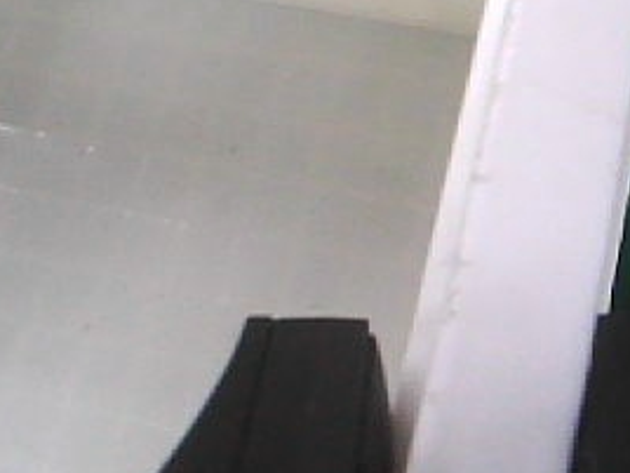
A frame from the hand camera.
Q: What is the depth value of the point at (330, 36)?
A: 0.353 m from the camera.
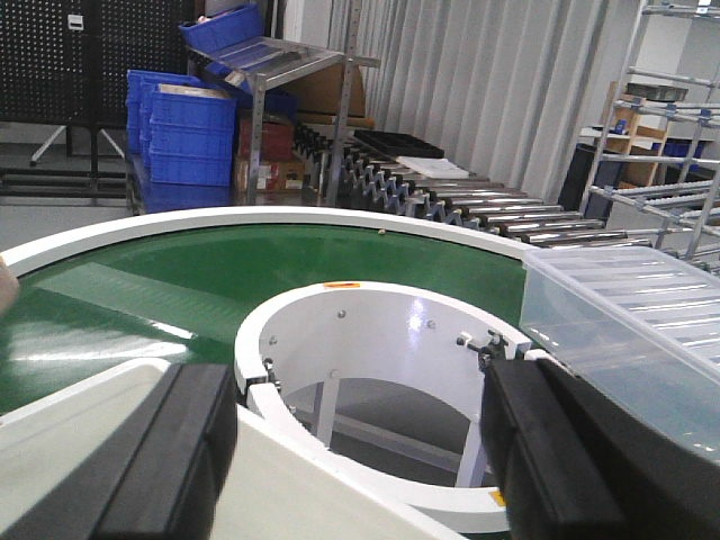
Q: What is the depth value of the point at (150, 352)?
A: 0.975 m from the camera.
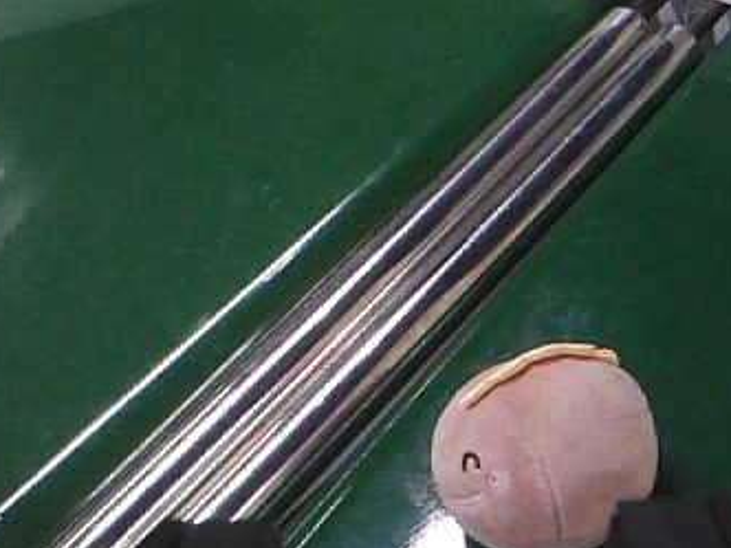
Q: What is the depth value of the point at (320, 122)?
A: 0.669 m from the camera.
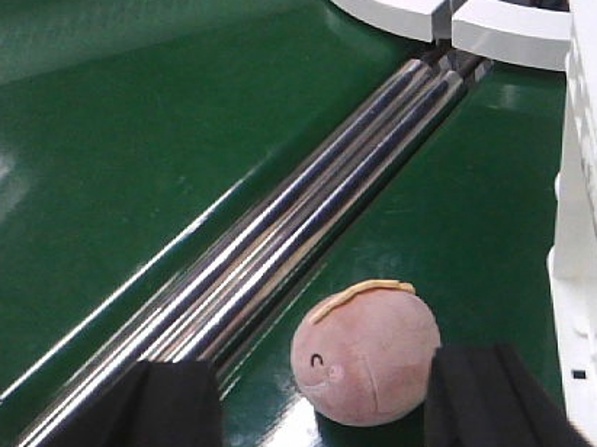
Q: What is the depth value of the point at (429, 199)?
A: 0.558 m from the camera.
